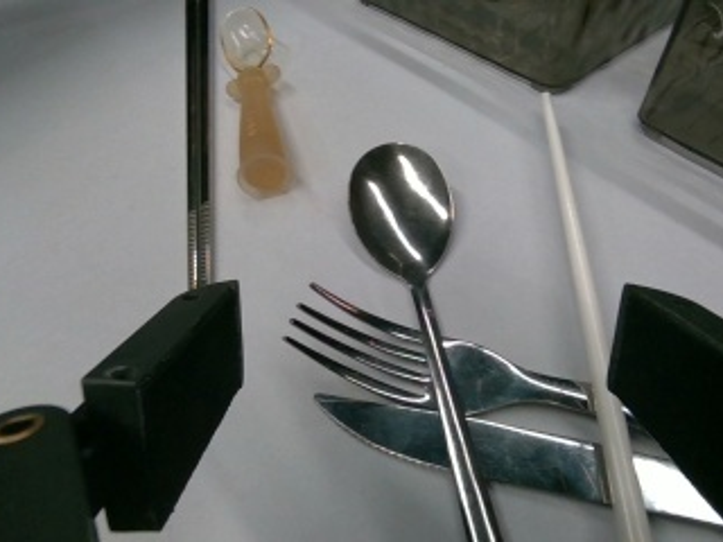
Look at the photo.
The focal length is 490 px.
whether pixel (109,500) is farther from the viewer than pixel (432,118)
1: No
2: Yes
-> 1
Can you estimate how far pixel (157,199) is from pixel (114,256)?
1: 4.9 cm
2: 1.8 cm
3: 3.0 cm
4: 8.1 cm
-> 3
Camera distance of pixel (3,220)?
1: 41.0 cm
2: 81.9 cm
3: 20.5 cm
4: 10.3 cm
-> 3
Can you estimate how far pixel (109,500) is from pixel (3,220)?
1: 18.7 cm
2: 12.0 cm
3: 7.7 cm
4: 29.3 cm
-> 1
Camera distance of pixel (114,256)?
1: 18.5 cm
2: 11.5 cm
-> 1
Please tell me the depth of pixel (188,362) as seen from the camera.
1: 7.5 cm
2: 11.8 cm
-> 1
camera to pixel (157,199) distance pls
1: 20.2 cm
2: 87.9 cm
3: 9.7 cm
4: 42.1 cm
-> 1
